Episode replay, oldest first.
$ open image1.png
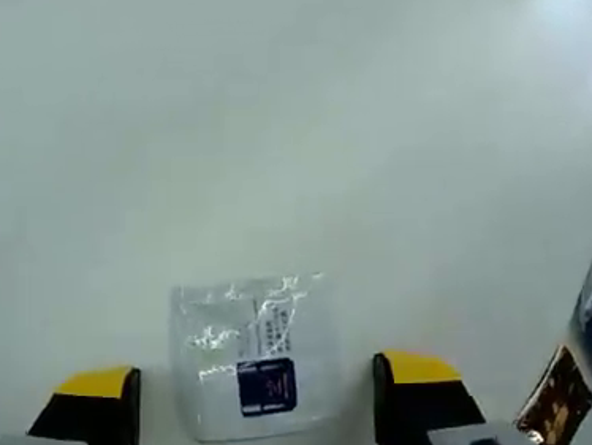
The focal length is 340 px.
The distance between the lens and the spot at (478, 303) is 0.142 meters.
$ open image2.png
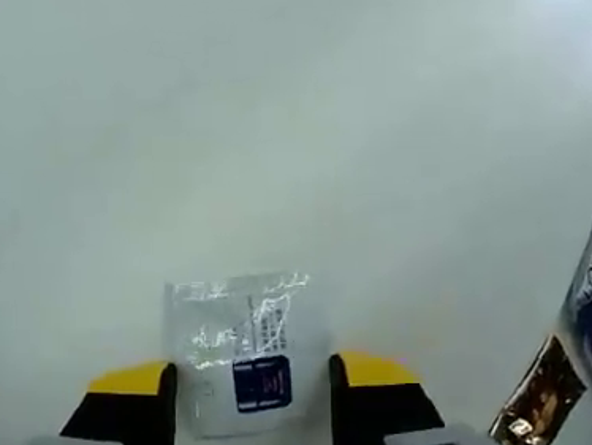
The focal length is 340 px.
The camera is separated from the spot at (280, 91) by 0.164 meters.
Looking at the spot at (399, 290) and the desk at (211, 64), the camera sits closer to the spot at (399, 290).
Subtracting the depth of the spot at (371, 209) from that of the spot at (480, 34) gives 0.052 meters.
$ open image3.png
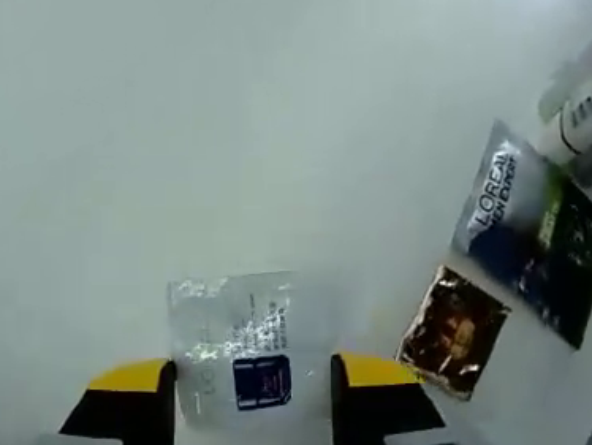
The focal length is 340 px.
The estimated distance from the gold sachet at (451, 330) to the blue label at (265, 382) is 0.121 meters.
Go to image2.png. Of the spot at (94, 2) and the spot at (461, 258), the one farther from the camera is the spot at (94, 2).
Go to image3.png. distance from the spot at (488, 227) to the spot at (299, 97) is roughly 0.153 meters
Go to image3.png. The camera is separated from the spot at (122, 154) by 0.201 meters.
